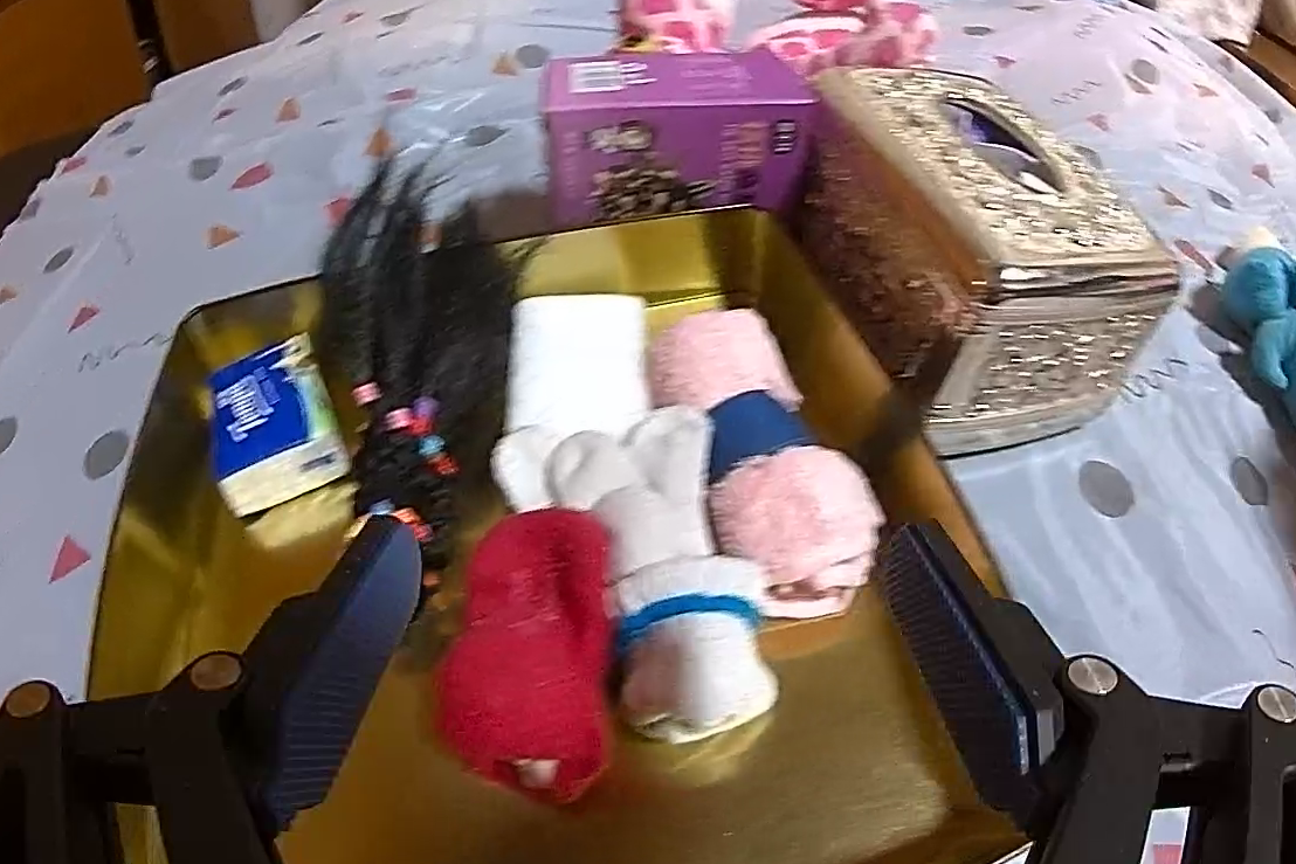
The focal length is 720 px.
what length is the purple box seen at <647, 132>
Approximately 5 in.
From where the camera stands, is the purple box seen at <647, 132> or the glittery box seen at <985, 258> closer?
The glittery box.
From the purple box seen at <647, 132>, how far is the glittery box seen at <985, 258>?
Approximately 6 in.
